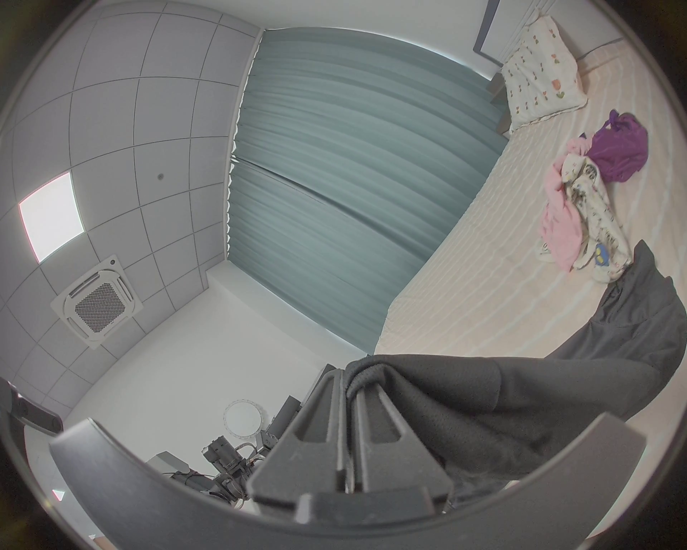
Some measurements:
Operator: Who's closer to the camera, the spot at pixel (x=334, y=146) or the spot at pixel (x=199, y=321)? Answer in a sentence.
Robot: When the spot at pixel (x=334, y=146) and the spot at pixel (x=199, y=321) are compared by distance to the camera, the closer is the spot at pixel (x=334, y=146).
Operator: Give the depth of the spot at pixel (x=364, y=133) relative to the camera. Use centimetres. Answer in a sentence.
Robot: Seen from the camera, the spot at pixel (x=364, y=133) lies at a depth of 131 centimeters.
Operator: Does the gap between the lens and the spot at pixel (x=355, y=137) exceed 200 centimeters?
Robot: no
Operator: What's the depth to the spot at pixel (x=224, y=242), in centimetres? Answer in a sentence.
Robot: The z-distance from the camera to the spot at pixel (x=224, y=242) is 271 centimeters.
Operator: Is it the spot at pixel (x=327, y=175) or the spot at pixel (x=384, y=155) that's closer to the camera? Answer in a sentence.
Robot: Comparing the spot at pixel (x=327, y=175) and the spot at pixel (x=384, y=155), the smaller distance from the camera belongs to the spot at pixel (x=384, y=155).
